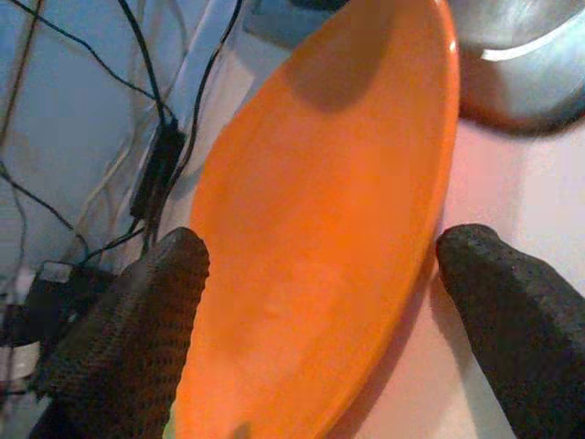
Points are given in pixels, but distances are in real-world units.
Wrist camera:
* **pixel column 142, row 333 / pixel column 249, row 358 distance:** 107mm
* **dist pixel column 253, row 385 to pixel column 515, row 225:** 115mm
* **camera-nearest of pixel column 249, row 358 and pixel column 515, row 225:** pixel column 515, row 225
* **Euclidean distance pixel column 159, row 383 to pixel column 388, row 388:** 71mm
